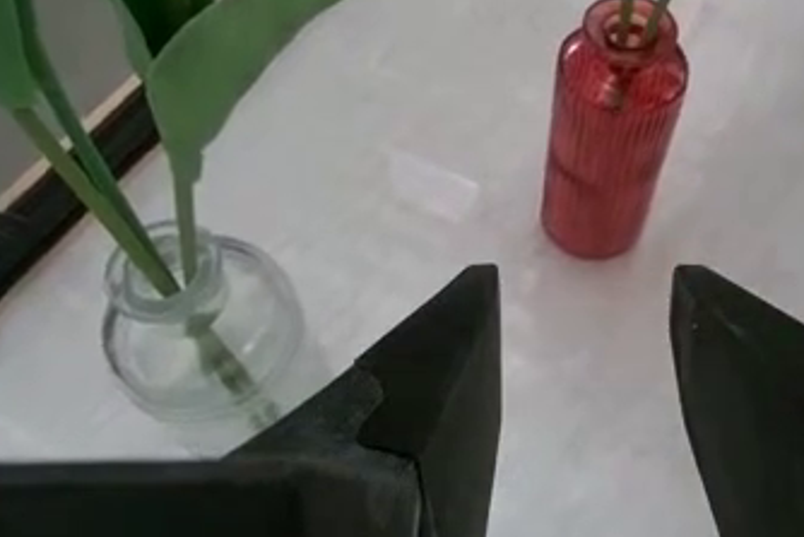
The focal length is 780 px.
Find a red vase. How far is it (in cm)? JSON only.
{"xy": [622, 73], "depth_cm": 29.0}
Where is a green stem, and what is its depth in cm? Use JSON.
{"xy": [136, 246], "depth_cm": 21.8}
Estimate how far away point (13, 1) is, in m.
0.158
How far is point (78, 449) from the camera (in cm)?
32.5
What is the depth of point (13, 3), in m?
0.158
